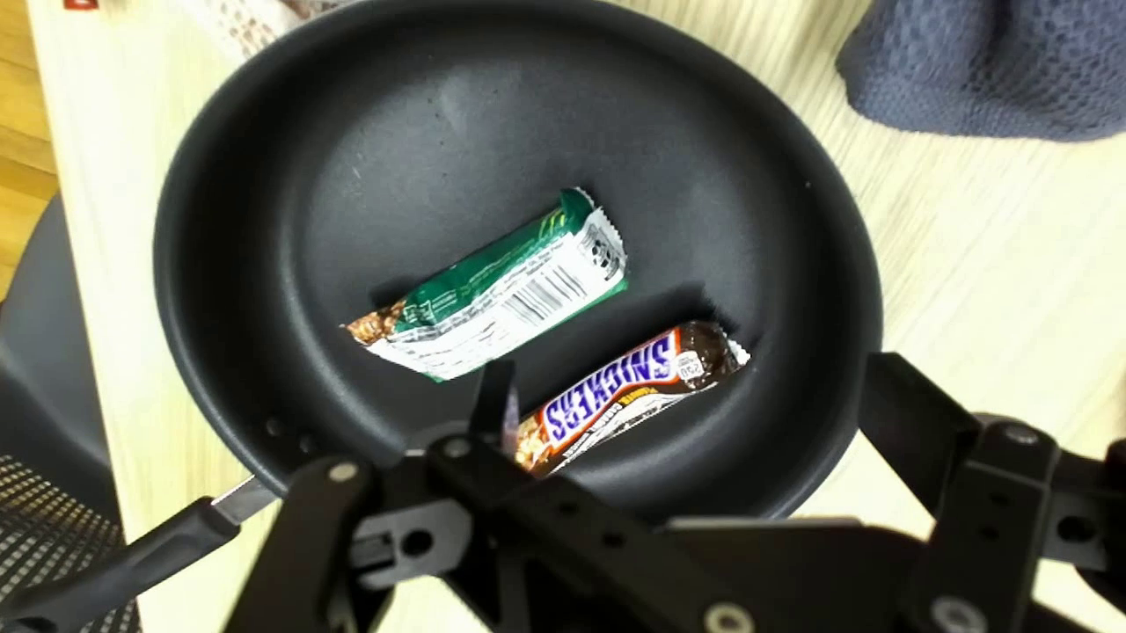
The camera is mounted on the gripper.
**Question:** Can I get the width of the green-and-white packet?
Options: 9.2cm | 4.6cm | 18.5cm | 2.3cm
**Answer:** 4.6cm

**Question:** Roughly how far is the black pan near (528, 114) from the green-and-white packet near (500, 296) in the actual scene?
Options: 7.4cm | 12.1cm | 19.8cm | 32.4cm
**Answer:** 7.4cm

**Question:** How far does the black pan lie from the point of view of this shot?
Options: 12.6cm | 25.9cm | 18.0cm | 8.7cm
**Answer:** 25.9cm

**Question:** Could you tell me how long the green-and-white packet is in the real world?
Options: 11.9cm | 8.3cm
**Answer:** 11.9cm

